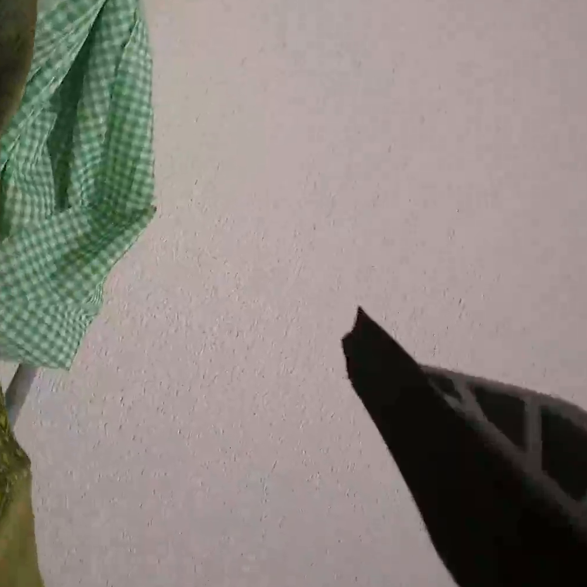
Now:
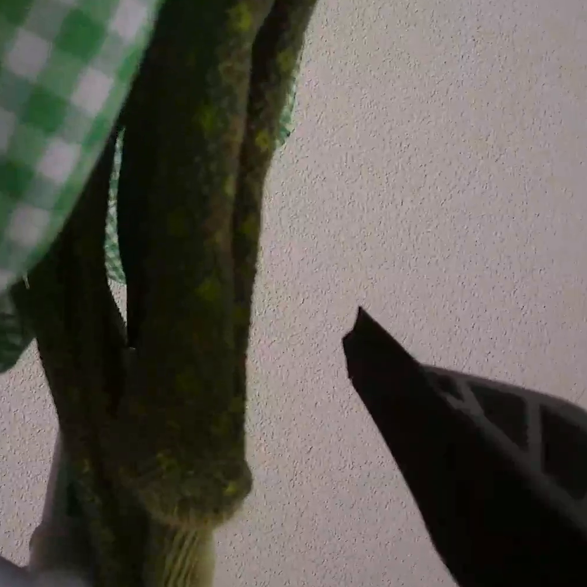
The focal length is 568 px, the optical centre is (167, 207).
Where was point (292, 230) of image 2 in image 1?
[211, 272]
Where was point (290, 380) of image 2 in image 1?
[239, 406]
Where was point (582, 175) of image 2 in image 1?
[496, 162]
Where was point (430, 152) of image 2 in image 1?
[330, 176]
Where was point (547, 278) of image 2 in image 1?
[479, 267]
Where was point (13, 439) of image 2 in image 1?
hidden
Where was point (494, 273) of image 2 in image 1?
[421, 274]
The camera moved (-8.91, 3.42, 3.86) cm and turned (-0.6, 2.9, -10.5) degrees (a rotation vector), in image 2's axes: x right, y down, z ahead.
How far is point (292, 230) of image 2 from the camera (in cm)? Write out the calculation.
Match in image 1: (211, 272)
Lens distortion: small
Corrected for the turn = (211, 272) rotated by (0.6, -2.9, 10.5) degrees = (170, 270)
Parallax in x = 170 - 292 = -122 px
Pixels from centre = 170 - 167 = 3 px
Depth = (focal length × move right - pixels from centre × move ahead) / parallax = (568 × (-8.91) - 3 × 3.86) / (-122) = (-5060.88 - 11.58) / (-122) = -5072.46 / (-122) = 41.6 cm
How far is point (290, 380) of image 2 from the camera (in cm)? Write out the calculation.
Match in image 1: (239, 406)
Lens distortion: small
Corrected for the turn = (239, 406) rotated by (0.6, -2.9, 10.5) degrees = (173, 406)
Parallax in x = 173 - 290 = -117 px
Pixels from centre = 173 - 167 = 6 px
Depth = (focal length × move right - pixels from centre × move ahead) / parallax = (568 × (-8.91) - 6 × 3.86) / (-117) = (-5060.88 - 23.16) / (-117) = -5084.04 / (-117) = 43.5 cm
